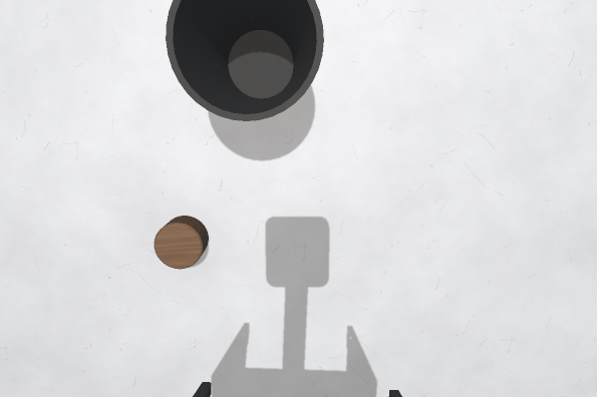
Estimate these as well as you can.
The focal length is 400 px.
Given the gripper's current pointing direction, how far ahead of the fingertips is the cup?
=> about 5.0 inches
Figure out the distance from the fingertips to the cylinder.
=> about 5.4 inches
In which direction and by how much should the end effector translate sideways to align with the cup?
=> 1.4 inches left
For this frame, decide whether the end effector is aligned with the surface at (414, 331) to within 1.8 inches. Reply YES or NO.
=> NO
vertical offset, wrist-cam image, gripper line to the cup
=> 5.8 inches up
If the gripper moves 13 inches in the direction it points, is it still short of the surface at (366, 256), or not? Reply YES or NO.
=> NO
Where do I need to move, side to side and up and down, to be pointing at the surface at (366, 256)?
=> 1.8 inches right, then 0.2 inches up
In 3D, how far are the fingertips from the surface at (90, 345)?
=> about 8.4 inches
